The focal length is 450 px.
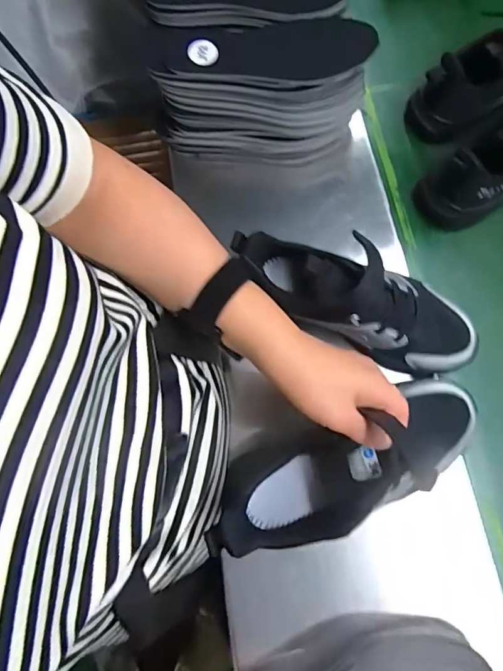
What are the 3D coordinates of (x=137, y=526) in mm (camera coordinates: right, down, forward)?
(-60, 98, 293)

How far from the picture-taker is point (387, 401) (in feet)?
1.08

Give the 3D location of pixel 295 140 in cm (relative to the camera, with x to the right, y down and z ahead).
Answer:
(4.9, -21.5, 45.6)

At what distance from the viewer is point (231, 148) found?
48.1 cm

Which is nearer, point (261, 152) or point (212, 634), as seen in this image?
point (261, 152)

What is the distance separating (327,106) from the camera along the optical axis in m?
0.41

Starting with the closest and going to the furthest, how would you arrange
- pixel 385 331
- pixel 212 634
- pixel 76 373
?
pixel 76 373 → pixel 385 331 → pixel 212 634

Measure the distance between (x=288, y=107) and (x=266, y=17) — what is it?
9.6 centimetres

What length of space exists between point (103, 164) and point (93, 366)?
0.14 metres

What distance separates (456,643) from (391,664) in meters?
0.06

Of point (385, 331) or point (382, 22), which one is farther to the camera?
point (382, 22)

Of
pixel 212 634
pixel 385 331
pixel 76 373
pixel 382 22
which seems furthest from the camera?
pixel 212 634

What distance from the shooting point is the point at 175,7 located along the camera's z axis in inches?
15.76

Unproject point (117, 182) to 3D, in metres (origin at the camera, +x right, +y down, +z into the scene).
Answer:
(-0.090, -0.107, 0.303)

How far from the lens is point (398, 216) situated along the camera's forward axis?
49.0 centimetres

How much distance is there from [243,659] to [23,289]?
0.44 meters

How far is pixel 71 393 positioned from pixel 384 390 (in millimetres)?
203

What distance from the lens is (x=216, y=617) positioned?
0.96 metres

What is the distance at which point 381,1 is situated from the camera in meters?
0.60

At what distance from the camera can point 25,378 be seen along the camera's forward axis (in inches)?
8.57

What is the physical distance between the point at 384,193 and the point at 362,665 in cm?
42.3

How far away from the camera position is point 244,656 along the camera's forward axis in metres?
0.51

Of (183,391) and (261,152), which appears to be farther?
(261,152)
